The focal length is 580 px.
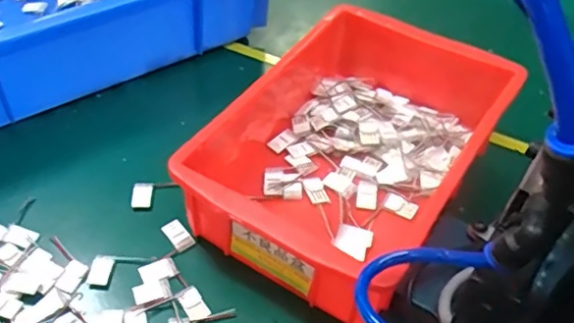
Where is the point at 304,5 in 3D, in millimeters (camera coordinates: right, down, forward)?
(16, -144, 548)

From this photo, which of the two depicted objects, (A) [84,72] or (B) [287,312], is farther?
(A) [84,72]

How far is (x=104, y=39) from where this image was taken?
0.387 meters

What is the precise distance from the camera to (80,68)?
0.396m

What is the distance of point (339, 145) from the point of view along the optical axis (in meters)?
0.383

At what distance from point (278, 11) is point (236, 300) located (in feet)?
0.994

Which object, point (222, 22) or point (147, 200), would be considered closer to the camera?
point (147, 200)

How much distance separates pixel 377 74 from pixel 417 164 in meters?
0.084

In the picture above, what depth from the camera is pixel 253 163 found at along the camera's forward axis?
15.22 inches

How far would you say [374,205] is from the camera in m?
0.364

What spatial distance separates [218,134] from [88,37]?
123 millimetres

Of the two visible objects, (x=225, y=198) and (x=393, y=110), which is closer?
(x=225, y=198)

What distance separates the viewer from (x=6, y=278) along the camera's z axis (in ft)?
1.016

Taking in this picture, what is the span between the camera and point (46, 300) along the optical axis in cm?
30.8

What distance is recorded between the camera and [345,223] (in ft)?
1.150

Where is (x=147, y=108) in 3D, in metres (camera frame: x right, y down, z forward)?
(-0.104, -0.040, 0.428)

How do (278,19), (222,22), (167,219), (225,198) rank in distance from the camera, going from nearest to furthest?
(225,198) → (167,219) → (222,22) → (278,19)

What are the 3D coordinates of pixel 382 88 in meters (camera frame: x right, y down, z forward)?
(0.068, -0.052, 0.431)

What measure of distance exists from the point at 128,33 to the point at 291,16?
185 mm

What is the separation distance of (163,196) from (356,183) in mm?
123

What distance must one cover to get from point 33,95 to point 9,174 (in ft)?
0.191

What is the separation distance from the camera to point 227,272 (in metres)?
0.333

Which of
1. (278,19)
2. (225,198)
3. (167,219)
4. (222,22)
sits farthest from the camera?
(278,19)
